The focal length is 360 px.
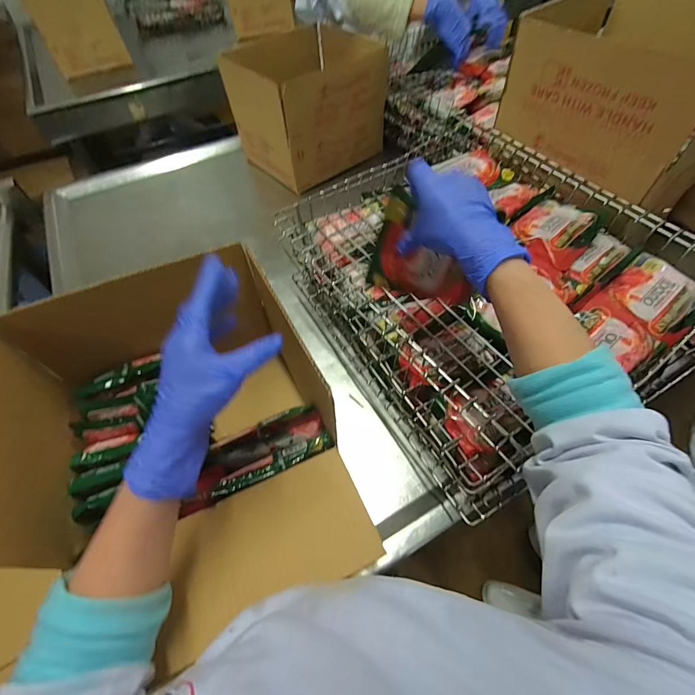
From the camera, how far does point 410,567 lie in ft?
3.792

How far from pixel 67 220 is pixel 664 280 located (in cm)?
117.9

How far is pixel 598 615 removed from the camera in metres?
0.173

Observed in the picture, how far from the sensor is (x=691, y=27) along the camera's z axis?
1.840 ft

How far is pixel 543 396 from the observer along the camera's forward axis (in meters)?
0.281

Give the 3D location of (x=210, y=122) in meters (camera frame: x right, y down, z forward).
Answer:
(-0.877, -1.446, 2.278)

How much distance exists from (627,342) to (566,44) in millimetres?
427

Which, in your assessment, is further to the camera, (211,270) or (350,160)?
(350,160)

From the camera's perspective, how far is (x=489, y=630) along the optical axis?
195 mm

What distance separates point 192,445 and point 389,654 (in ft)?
0.641

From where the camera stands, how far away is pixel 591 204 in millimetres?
561

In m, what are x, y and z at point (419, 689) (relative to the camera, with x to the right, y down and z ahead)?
(0.036, 0.172, 0.179)

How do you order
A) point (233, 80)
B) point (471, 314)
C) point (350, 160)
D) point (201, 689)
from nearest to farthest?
point (201, 689), point (471, 314), point (233, 80), point (350, 160)

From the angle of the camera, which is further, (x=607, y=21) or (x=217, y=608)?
(x=607, y=21)

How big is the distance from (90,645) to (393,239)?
424 mm

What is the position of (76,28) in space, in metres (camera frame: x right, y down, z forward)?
(-0.890, -1.047, 1.168)

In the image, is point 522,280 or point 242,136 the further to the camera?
point 242,136

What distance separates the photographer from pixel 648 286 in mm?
482

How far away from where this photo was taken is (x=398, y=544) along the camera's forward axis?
448mm

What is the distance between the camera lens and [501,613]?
20.2 centimetres

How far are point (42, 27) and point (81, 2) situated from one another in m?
0.152

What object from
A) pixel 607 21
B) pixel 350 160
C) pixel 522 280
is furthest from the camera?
pixel 350 160

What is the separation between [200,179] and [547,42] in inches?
31.64
